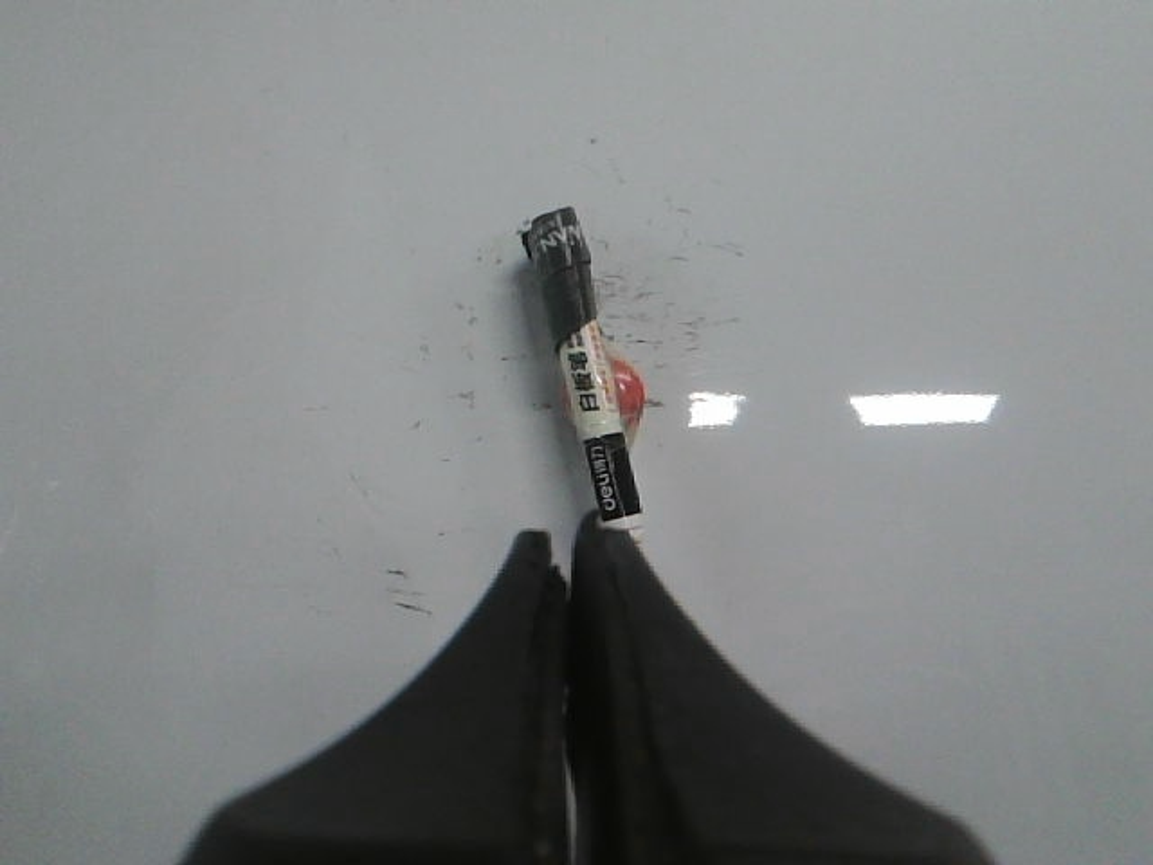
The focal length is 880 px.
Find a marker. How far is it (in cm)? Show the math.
Position in the image: (553, 238)
Edges: (547, 212), (635, 534)
Apparent span = √((635 - 547)² + (534 - 212)²) = 334 px
True span ≈ 11.6 cm
Depth = focal length · true span / apparent span = 880 · 11.6 / 334 = 30.6 cm
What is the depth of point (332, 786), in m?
0.061
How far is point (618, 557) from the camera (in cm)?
11.0
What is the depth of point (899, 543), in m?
0.312
